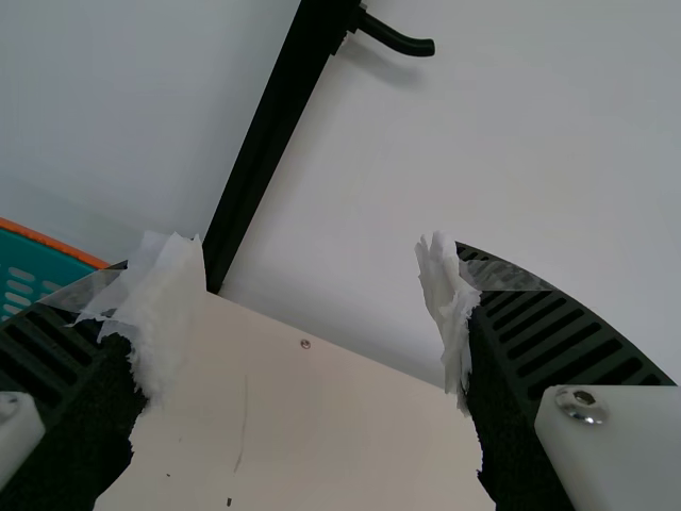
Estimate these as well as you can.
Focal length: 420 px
<question>Could you estimate how far the teal basket at x=37, y=266 is from the camera?</question>
<answer>approximately 43.1 centimeters</answer>
<question>Estimate, in the real 3D scene, the distance from the teal basket at x=37, y=266 to pixel x=75, y=347.</question>
<answer>approximately 43.5 centimeters</answer>
<question>What's the distance to pixel x=651, y=102 from the camera position?</question>
<answer>approximately 42.3 centimeters</answer>
<question>Quick one: depth of the black post at x=271, y=137?</question>
<answer>approximately 41.5 centimeters</answer>
<question>What depth would a depth sensor at the camera report for pixel x=233, y=349?</question>
<answer>approximately 49.1 centimeters</answer>
